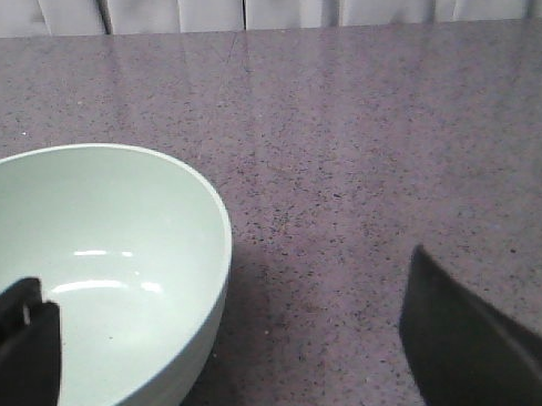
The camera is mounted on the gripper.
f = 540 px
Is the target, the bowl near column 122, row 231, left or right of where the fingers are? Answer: left
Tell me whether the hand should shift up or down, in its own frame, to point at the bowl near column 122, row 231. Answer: down
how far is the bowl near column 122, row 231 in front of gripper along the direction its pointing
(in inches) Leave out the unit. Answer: 8.9
